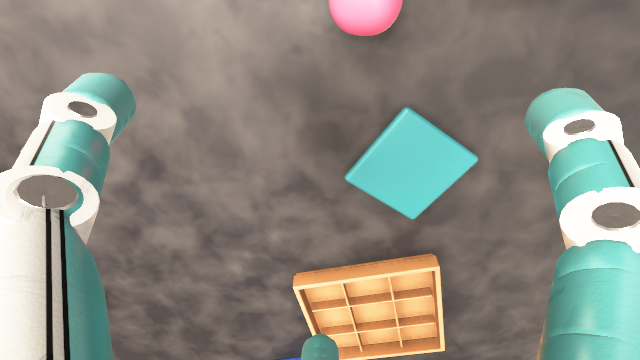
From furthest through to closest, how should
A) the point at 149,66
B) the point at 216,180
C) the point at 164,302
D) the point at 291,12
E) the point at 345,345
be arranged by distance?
1. the point at 345,345
2. the point at 164,302
3. the point at 216,180
4. the point at 149,66
5. the point at 291,12

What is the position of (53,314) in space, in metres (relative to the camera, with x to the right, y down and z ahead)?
(-0.039, 0.020, 0.052)

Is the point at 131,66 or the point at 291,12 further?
the point at 131,66

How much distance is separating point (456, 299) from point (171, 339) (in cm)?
39.5

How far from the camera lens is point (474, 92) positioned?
0.294 meters

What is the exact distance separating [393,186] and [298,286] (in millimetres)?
160

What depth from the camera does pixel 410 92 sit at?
11.63 inches

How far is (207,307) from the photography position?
460 millimetres

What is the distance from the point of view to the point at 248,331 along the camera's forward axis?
0.489 m

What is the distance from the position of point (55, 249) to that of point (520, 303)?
508 mm

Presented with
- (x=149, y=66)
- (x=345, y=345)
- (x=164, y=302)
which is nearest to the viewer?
(x=149, y=66)

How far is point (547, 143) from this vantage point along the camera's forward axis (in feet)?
0.301

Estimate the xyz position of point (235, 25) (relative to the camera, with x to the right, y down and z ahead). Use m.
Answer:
(-0.064, -0.117, 0.268)

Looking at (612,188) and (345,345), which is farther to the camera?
(345,345)

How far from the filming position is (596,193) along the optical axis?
7.1cm

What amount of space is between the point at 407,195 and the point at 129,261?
327 millimetres

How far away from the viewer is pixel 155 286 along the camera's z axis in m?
0.439

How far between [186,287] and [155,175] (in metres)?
0.166

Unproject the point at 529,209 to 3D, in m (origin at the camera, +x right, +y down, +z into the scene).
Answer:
(0.215, 0.030, 0.362)

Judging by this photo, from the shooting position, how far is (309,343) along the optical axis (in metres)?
0.170

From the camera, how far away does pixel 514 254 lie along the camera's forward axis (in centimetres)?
39.8

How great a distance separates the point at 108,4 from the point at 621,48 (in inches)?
15.39

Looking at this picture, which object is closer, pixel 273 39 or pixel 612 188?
pixel 612 188
